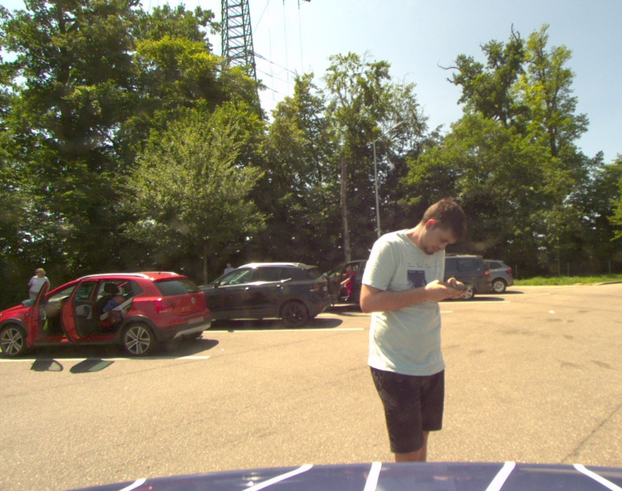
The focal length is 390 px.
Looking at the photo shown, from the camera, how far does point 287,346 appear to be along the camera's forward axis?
814 centimetres

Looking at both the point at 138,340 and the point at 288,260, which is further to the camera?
the point at 288,260

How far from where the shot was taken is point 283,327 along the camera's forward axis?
9614mm

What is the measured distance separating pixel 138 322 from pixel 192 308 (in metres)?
0.95

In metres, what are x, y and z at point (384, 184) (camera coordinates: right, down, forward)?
(5.88, -4.68, 29.93)

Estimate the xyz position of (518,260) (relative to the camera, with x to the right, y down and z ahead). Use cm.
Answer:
(1739, 119, 3014)

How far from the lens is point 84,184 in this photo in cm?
2327

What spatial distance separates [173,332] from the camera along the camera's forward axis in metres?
7.44

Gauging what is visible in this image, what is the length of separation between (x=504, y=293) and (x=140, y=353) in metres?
14.1

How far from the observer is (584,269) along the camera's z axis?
31500 millimetres

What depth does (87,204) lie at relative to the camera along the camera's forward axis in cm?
2222

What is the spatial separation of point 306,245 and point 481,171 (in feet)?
44.2

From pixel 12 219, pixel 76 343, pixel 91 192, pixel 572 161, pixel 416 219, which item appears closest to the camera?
pixel 76 343

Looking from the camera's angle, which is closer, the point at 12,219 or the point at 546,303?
the point at 546,303

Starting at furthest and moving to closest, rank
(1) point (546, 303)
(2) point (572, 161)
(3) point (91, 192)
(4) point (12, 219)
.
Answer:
(2) point (572, 161) > (3) point (91, 192) > (4) point (12, 219) > (1) point (546, 303)

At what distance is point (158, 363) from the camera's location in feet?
24.5

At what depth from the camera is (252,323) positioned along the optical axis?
985 cm

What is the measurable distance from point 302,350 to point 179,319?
2.29m

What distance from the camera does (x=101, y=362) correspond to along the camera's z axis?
7838 mm

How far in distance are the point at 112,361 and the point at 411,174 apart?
22.9 m

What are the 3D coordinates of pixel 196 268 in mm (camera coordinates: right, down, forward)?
(-6079, 1311, 23334)

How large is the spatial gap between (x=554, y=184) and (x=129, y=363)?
27.4 metres

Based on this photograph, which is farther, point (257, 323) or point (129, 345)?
point (257, 323)
